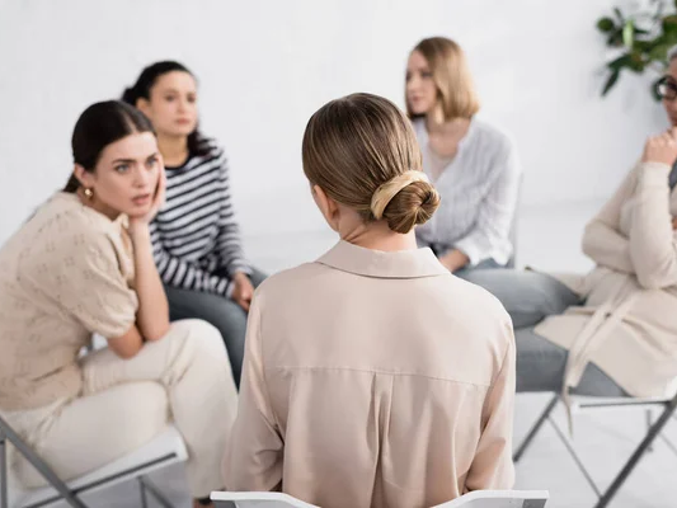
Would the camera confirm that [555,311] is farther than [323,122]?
Yes

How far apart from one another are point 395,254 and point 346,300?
0.11 meters

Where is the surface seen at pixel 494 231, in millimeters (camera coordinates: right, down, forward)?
(538, -77, 2812)

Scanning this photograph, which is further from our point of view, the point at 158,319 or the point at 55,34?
the point at 55,34

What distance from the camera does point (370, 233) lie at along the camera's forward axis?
51.6 inches

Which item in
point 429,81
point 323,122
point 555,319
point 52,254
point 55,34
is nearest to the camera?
point 323,122

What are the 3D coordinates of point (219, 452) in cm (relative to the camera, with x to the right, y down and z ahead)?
(-31, 51, 209)

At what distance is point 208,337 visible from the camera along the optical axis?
2.18 m

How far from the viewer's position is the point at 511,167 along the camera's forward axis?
280 cm

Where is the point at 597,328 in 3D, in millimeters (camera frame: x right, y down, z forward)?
(685, 196, 2158)

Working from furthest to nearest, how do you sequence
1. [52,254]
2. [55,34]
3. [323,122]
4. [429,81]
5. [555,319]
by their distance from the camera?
[55,34], [429,81], [555,319], [52,254], [323,122]

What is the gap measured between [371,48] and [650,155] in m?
3.17

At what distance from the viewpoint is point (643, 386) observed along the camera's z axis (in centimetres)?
207

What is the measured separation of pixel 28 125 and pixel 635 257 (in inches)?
144

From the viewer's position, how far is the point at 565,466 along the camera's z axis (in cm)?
267

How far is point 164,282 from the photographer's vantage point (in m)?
2.67

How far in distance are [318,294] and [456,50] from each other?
1752 mm

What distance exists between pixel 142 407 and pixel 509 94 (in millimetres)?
4088

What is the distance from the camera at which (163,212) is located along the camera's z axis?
273cm

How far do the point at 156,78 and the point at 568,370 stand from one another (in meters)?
1.60

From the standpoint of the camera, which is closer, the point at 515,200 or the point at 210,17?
the point at 515,200

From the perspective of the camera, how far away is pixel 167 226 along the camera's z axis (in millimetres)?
2753

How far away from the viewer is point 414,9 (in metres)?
5.11
